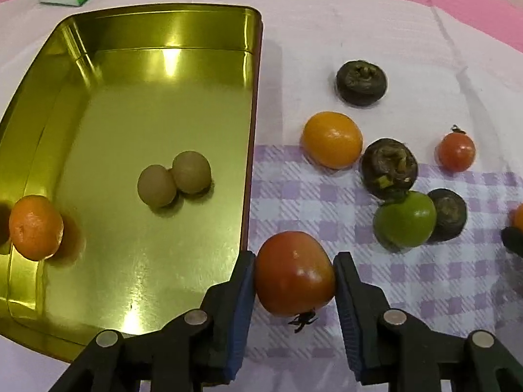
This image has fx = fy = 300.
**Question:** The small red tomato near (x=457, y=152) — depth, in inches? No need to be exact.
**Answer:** 8 in

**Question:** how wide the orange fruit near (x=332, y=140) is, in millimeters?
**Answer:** 40 mm

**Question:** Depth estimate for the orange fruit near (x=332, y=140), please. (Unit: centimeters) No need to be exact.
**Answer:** 19 cm

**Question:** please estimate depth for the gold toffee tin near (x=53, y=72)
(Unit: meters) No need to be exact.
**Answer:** 0.18 m

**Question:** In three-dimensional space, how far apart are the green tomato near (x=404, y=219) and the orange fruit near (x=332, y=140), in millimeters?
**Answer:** 66 mm

